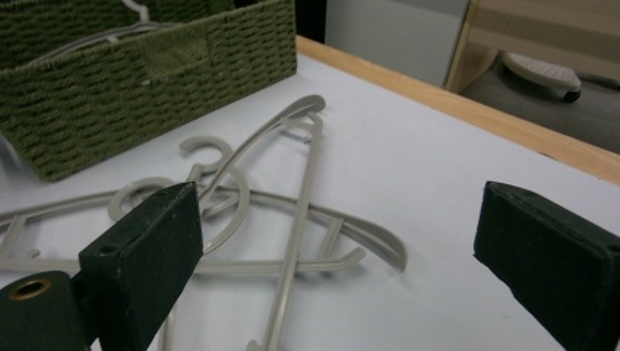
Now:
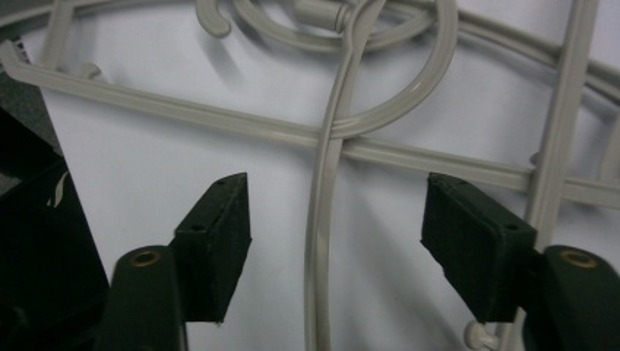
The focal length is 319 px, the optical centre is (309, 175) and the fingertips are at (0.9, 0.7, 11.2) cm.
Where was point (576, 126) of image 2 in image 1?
[314, 233]
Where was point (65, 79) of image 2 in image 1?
[13, 262]
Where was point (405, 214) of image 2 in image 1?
[230, 301]
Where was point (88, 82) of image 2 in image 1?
[30, 261]
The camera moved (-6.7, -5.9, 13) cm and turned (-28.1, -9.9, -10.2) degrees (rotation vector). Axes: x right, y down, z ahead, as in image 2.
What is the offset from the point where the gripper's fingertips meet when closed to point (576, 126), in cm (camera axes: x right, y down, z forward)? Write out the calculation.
In image 1: (314, 233)
Lens distortion: small
Without the rotation = (314, 233) rotated by (28.1, 9.9, 10.2) degrees = (375, 78)
Disparity in x = 375 − 576 = -201 px
Pixels from centre = 375 − 309 = 66 px
Depth = (focal length × move right − pixels from centre × move ahead) ÷ disparity = (319 × (-6.7) − 66 × 13) ÷ (-201) = (-2137.3 − 858) ÷ (-201) = -2995.3 ÷ (-201) = 14.9 cm
Right of the camera = (x − centre x) × depth ÷ focal length = (576 − 309) × 14.9 ÷ 319 = 12.5 cm
Down from the camera = (y − centre y) × depth ÷ focal length = (126 − 175) × 14.9 ÷ 319 = -2.3 cm
Offset = (right, down, depth) − fingertips = (12.5, -2.3, 14.9) − (0.9, 0.7, 11.2) = (11.6, -3.0, 3.7) cm
Would closing now pinch that exact spot? no
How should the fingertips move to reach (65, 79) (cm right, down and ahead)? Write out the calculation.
In image 1: (13, 262)
Lens distortion: small
Without the rotation = (13, 262) rotated by (28.1, 9.9, 10.2) degrees = (100, 57)
Disparity in x = 100 − 65 = 35 px
Pixels from centre = 100 − 309 = -209 px
Depth = (focal length × move right − pixels from centre × move ahead) ÷ disparity = (319 × (-6.7) − (-209) × 13) ÷ 35 = (-2137.3 − (-2717)) ÷ 35 = 579.7 ÷ 35 = 16.6 cm
Right of the camera ≈ -12.9 cm
Down from the camera ≈ -5.0 cm
Offset = (right, down, depth) − fingertips = (-12.9, -5.0, 16.6) − (0.9, 0.7, 11.2) = (-13.8, -5.7, 5.4) cm
Would closing now pinch that exact spot? no
